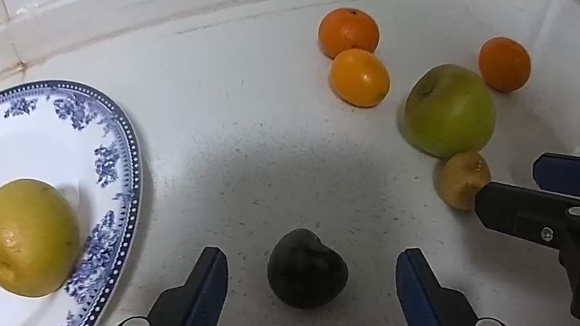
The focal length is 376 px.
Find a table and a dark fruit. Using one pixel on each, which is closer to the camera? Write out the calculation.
Table: at (255, 124), depth ≈ 20.9 cm
Dark fruit: at (308, 268), depth ≈ 12.9 cm
Depths: 12.9 < 20.9
Closer to the camera: dark fruit
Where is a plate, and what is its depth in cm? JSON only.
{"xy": [121, 136], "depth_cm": 18.0}
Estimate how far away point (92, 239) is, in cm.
14.3
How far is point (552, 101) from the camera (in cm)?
24.5
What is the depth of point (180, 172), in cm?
18.3
